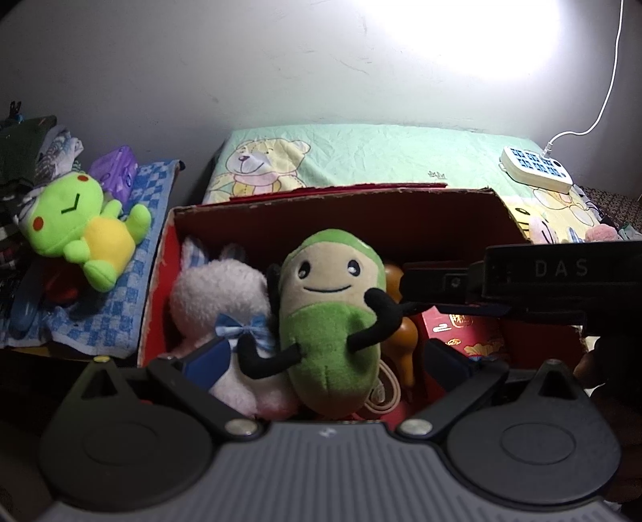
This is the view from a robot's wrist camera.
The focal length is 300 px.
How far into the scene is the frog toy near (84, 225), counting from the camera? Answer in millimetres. 289 mm or so.
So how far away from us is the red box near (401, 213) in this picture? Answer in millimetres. 258 mm from the camera.
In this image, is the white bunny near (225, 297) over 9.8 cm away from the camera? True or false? True.
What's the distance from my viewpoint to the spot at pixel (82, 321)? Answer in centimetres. That's 29.9 cm.
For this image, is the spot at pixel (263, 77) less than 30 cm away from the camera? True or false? False.
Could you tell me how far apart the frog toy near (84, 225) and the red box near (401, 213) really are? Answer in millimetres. approx 383 mm
